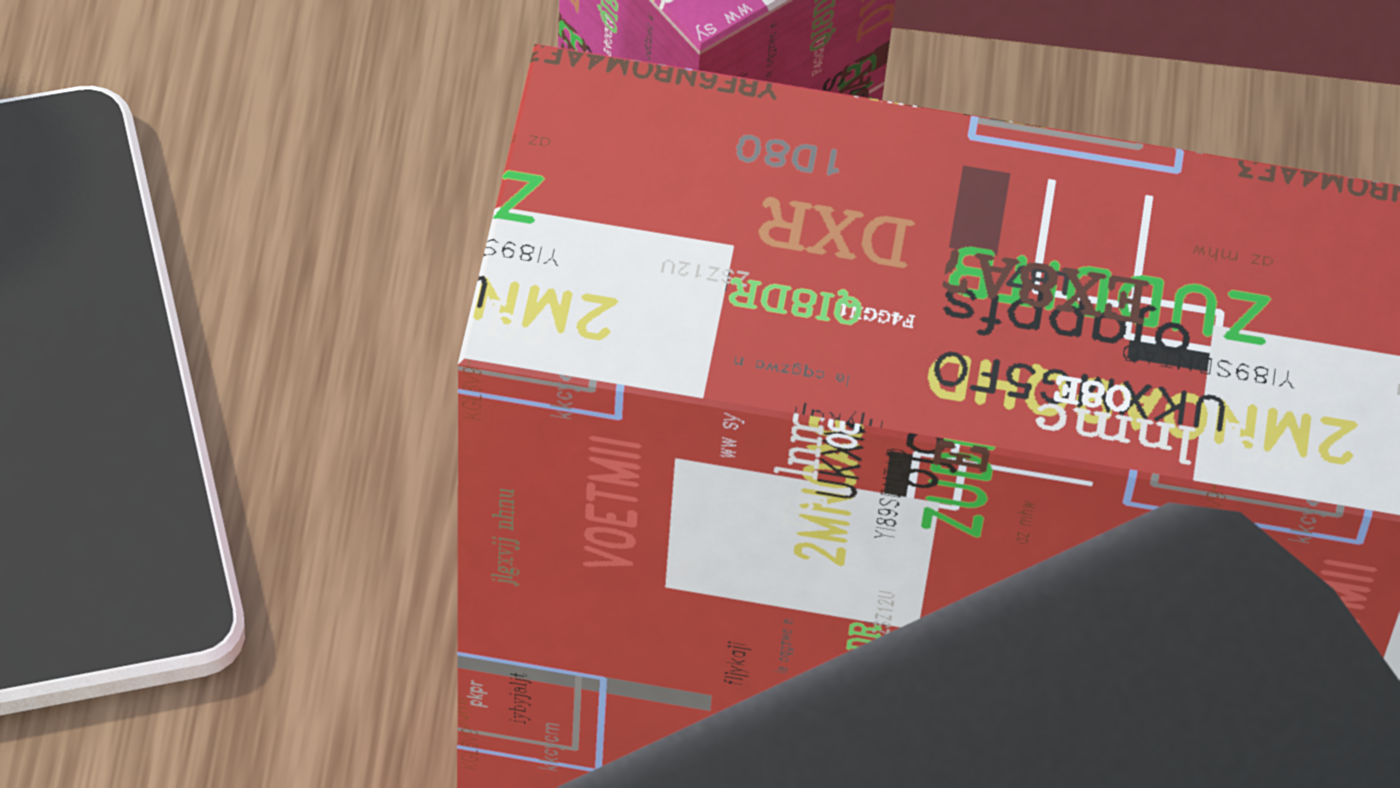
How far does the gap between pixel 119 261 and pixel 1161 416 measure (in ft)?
1.053

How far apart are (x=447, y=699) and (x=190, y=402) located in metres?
0.085

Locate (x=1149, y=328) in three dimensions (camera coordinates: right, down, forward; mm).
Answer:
(70, -10, 723)

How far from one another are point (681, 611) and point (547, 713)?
4.8 centimetres

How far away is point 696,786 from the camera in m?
0.503

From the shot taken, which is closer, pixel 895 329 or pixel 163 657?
pixel 895 329

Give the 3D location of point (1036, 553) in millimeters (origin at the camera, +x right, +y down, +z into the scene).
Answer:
(53, 25, 732)

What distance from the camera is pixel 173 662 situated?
3.013 feet

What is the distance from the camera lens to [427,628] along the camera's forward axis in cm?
93.4

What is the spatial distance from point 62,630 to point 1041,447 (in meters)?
0.279

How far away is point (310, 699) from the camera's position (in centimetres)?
92.4

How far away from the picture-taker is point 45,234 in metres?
0.972

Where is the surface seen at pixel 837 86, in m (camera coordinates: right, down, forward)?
(0.025, -0.055, 0.831)

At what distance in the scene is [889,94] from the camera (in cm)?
101.2

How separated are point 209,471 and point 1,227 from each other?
0.075m

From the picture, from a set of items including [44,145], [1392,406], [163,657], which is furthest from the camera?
[44,145]

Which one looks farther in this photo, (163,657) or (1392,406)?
(163,657)

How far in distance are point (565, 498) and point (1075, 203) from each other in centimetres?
9.4

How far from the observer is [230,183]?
99.1cm

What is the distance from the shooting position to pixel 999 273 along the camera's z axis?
72.7cm

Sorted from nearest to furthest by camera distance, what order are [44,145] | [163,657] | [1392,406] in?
1. [1392,406]
2. [163,657]
3. [44,145]

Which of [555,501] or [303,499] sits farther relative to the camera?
[303,499]

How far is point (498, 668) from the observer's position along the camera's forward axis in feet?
2.600
